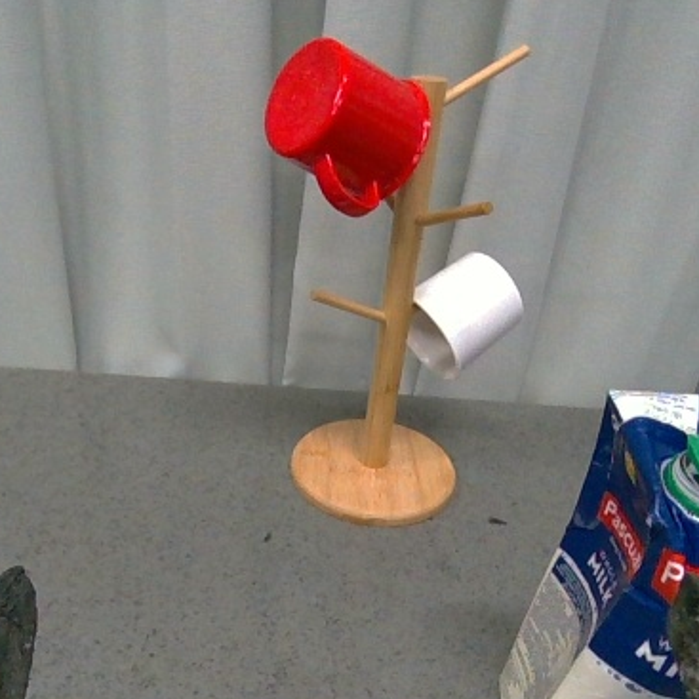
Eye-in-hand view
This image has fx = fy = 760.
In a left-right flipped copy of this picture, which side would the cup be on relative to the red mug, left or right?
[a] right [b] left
[b]

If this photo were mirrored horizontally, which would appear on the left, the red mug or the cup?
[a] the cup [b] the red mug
[a]

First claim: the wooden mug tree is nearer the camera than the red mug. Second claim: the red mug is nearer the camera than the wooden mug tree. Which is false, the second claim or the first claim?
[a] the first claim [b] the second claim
[a]

